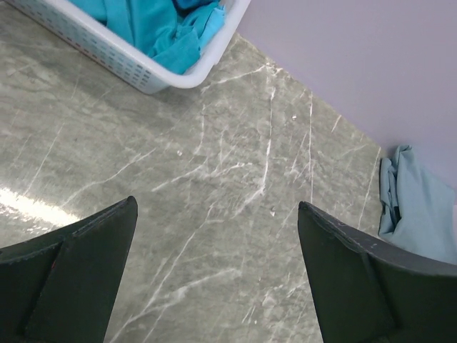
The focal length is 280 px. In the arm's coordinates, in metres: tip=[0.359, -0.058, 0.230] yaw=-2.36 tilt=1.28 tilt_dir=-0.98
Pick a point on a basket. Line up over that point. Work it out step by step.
Basket: at (59, 16)
Going straight down, the gripper lands at: (121, 240)
Offset right in the image ~ -0.105 m
Offset up in the image ~ 0.203 m
Image right, in the arm's axes = (cos(yaw), sin(yaw)) = (cos(-2.36), sin(-2.36)) = (-0.710, -0.704)
Image up, in the arm's axes = (-sin(yaw), cos(yaw)) = (0.704, -0.710)
Move = offset right * image right + offset up * image up = -0.105 * (-0.710, -0.704) + 0.203 * (0.704, -0.710) = (0.217, -0.070) m
Target = tip + move = (0.359, -0.058) + (0.217, -0.070) = (0.576, -0.128) m
Distance to move = sqrt(0.217**2 + (-0.070)**2) = 0.228 m
Already lined up (within 0.02 m)? 0.228 >= 0.02, so no
